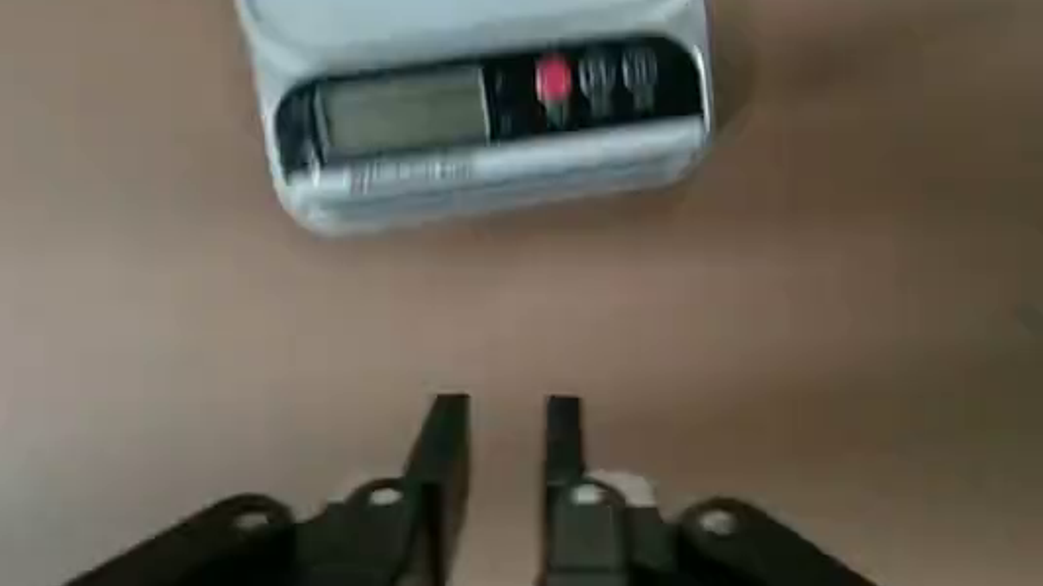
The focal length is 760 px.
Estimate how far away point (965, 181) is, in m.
0.296
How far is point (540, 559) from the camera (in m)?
0.307
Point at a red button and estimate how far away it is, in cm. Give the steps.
Location: (553, 81)
Edge pixels: (553, 55), (553, 104)
Apparent size = 104 − 55 = 49 px
True size ≈ 1.6 cm
Depth = focal length × true size ÷ apparent size = 760 × 1.6 ÷ 49 = 24.8 cm
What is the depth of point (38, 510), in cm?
28.4
